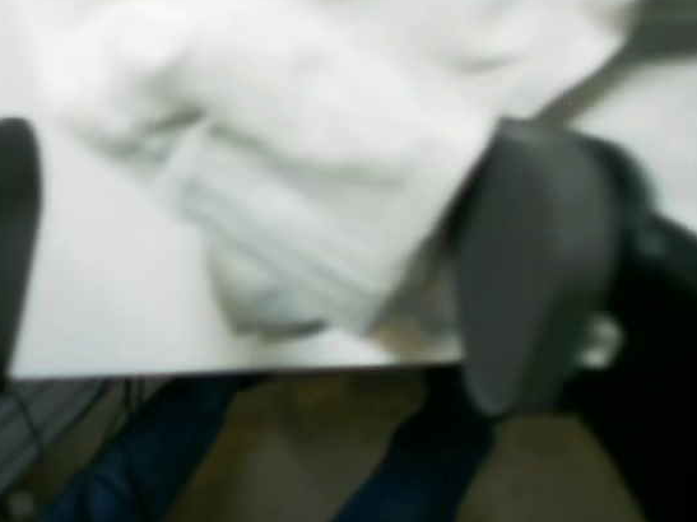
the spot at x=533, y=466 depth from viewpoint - 109.0 cm
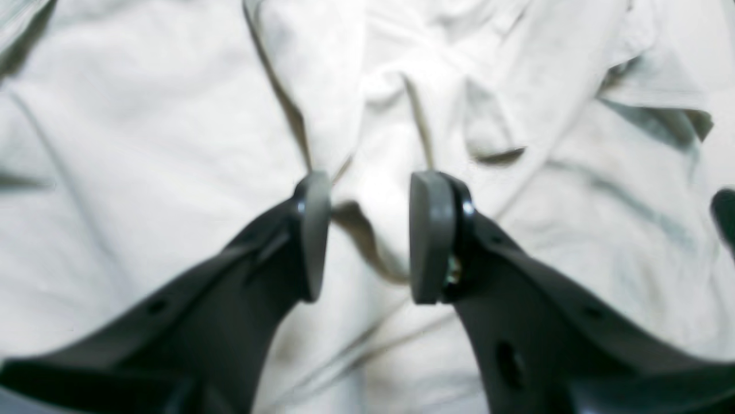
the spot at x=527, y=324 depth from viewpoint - 6.7 cm
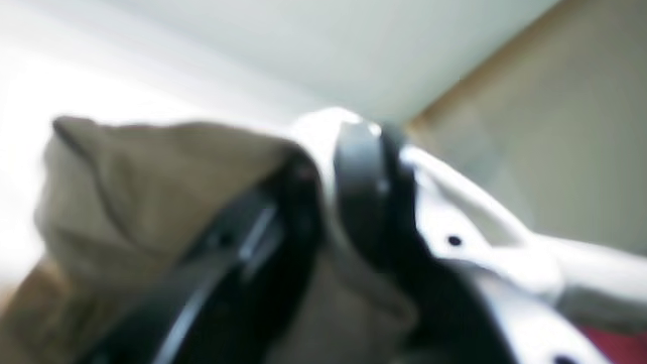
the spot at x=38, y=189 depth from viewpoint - 44.6 cm
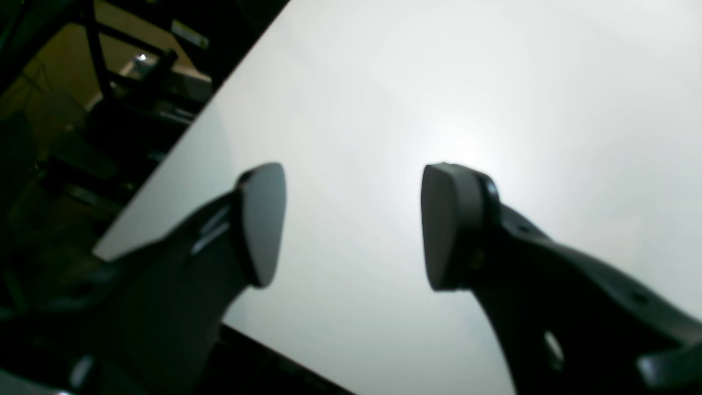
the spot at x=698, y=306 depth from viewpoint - 19.1 cm
